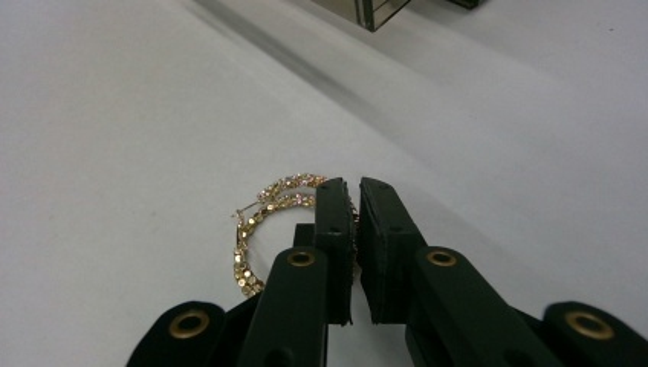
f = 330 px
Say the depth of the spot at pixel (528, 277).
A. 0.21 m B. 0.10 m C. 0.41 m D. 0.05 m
B. 0.10 m
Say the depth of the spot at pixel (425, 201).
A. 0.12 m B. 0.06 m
A. 0.12 m
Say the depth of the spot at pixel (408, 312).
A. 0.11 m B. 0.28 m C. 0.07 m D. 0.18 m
C. 0.07 m
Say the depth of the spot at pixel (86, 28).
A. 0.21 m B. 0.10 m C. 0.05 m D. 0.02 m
A. 0.21 m
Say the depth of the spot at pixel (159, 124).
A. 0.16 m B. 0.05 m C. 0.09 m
A. 0.16 m
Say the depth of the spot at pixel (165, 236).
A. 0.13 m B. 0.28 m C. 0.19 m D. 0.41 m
A. 0.13 m
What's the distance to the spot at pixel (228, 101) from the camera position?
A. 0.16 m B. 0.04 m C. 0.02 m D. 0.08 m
A. 0.16 m
